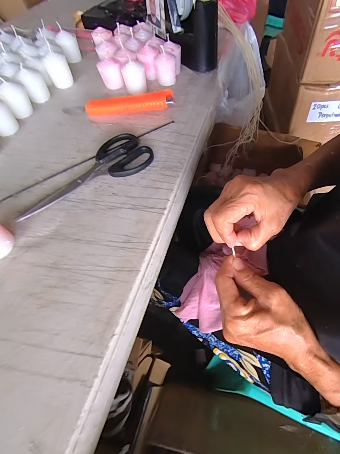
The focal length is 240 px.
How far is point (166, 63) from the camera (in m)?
0.41
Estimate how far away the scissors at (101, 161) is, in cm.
30.6
